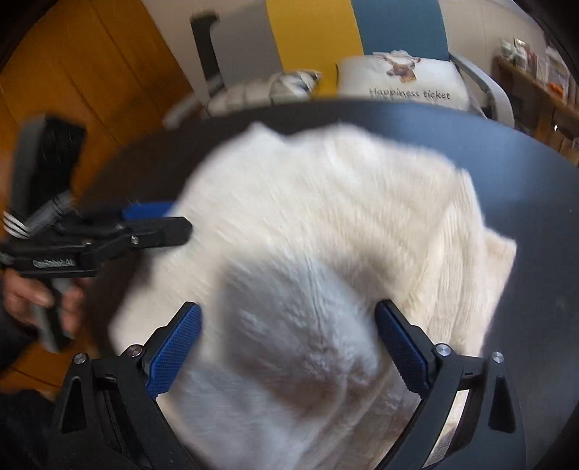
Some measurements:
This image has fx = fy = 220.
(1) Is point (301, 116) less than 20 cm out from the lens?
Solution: nope
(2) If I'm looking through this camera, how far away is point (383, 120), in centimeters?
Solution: about 27.8 cm
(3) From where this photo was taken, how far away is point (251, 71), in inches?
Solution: about 36.1 in
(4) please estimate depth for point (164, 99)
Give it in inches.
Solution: about 46.5 in
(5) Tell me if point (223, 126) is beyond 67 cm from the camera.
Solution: nope
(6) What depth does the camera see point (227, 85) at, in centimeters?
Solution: about 102.4 cm
